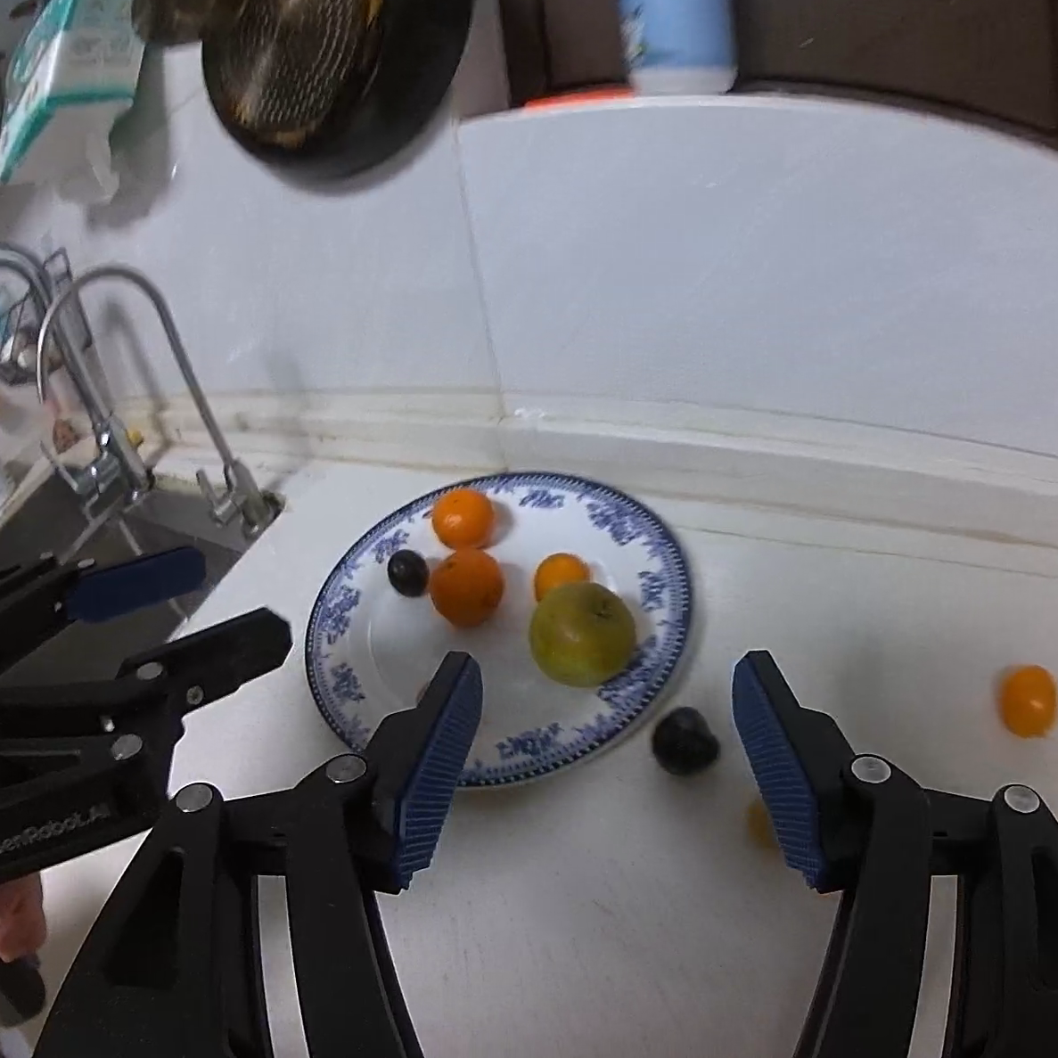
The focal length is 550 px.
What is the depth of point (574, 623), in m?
0.24
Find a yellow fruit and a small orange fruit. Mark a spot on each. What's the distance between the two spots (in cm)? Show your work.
Yellow fruit: at (581, 627), depth ≈ 23.5 cm
Small orange fruit: at (467, 583), depth ≈ 27.8 cm
Offset in the image plane ≈ 6.3 cm
Depth offset = 27.8 − 23.5 = 4.3 cm
Total distance = √(offset in the image plane² + depth offset²) = √(6.3² + 4.3²) = 7.6 cm
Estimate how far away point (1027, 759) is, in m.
0.19
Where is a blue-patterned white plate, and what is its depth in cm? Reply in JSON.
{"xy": [378, 643], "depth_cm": 28.3}
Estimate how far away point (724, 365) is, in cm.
31.4
